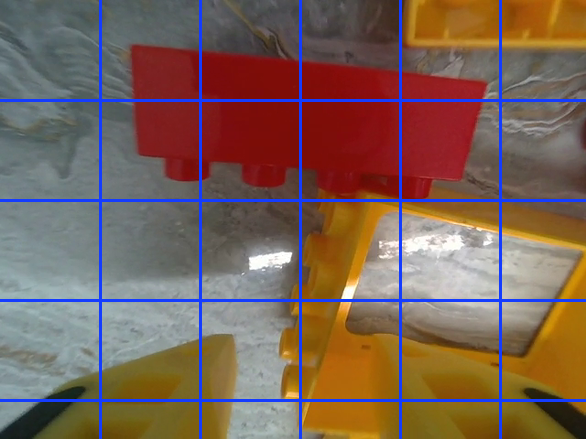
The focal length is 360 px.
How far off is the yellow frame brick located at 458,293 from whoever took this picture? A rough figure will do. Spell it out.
Five inches.
